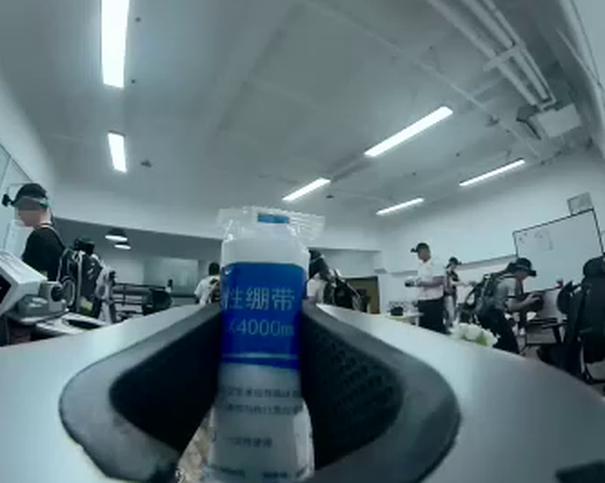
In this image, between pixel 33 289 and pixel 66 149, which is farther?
pixel 66 149

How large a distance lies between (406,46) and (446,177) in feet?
12.53

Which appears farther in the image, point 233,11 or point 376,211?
point 376,211

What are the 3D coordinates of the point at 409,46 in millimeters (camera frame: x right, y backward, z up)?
(1352, -2639, 2185)

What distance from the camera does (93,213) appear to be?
440.4 cm

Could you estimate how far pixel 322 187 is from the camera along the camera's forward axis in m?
6.30

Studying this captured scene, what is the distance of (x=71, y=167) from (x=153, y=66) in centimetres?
318.4

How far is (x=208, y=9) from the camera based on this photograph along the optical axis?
2009 millimetres

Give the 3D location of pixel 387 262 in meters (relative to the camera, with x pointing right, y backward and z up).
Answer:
(2.148, -7.075, -0.560)

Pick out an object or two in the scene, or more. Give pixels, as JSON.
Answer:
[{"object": "small bottle", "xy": [264, 344]}]

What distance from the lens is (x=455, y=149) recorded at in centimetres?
481.9

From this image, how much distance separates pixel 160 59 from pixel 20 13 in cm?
180.5

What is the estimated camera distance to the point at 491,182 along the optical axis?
539.7 centimetres

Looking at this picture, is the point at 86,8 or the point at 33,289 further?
the point at 86,8

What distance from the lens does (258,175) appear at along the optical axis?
5.97 metres

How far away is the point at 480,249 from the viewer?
5.68 meters

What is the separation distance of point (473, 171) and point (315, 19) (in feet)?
15.30

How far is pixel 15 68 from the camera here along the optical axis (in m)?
1.92
